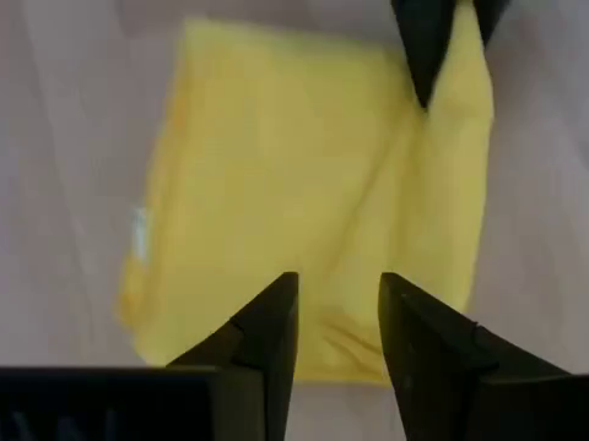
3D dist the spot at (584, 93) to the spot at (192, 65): 19 centimeters
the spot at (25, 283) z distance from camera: 18 centimeters
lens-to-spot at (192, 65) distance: 19 centimeters
